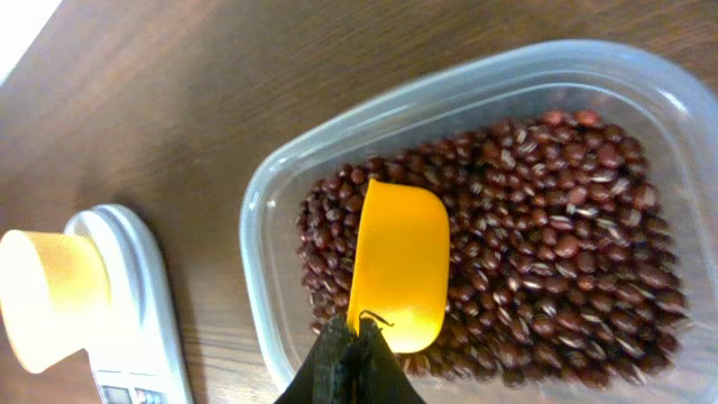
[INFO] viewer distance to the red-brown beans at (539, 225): 13 cm
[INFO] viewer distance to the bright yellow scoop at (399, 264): 11 cm
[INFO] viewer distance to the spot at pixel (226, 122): 28 cm
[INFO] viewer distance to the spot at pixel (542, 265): 13 cm
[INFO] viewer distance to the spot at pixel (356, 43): 21 cm
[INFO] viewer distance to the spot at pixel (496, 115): 12 cm
